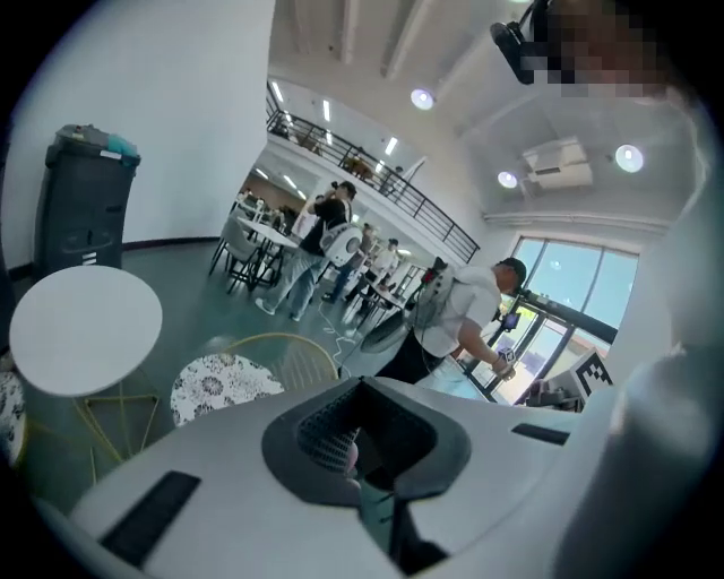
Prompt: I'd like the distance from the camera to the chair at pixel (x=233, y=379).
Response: approximately 0.52 m

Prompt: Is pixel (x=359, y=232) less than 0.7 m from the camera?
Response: no

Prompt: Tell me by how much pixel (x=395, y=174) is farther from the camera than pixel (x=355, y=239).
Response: approximately 2.93 m

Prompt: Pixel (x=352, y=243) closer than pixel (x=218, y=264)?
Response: yes

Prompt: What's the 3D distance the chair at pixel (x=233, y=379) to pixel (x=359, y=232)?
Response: approximately 1.54 m

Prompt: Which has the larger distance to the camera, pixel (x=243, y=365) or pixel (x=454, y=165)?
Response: pixel (x=454, y=165)

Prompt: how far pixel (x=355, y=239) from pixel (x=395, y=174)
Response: approximately 4.37 m

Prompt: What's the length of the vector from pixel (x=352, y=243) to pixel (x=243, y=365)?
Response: approximately 1.39 m

